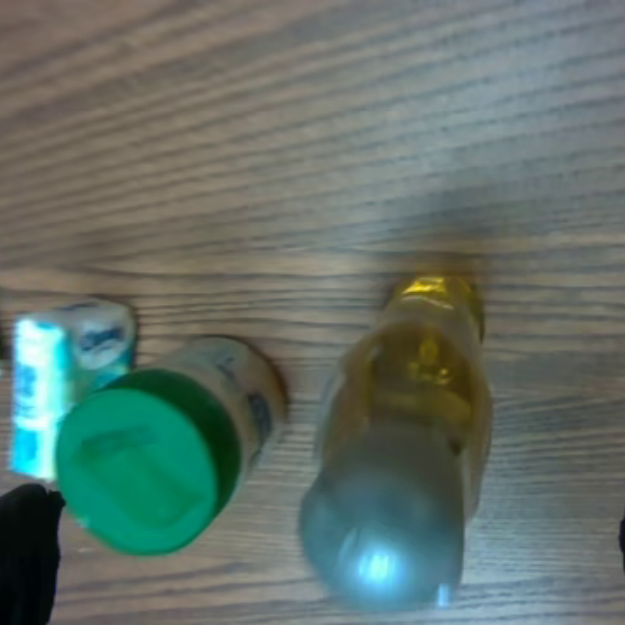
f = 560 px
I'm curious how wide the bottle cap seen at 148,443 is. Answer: About 3 in.
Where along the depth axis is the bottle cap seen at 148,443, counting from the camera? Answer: Depth: 8 in.
